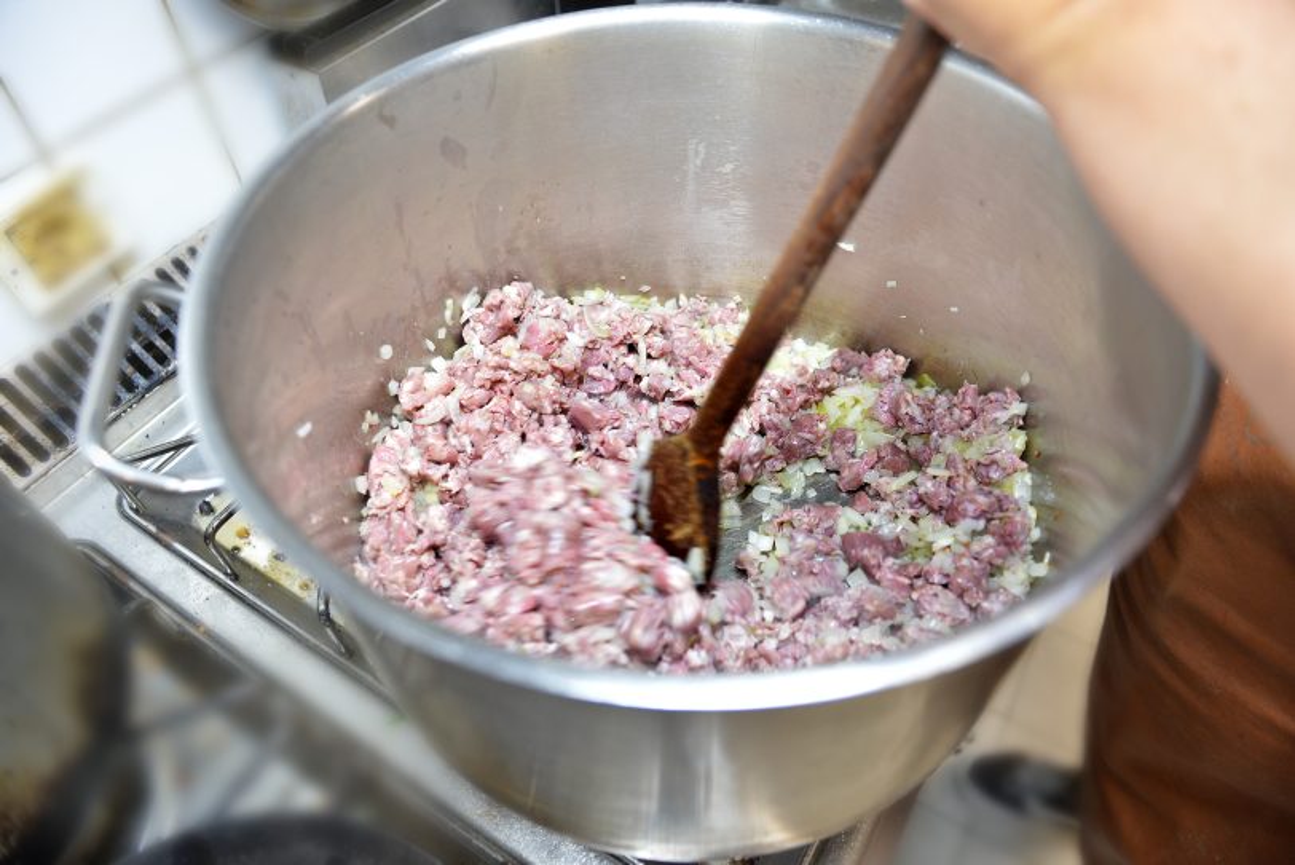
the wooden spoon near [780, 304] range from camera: 55.2 cm
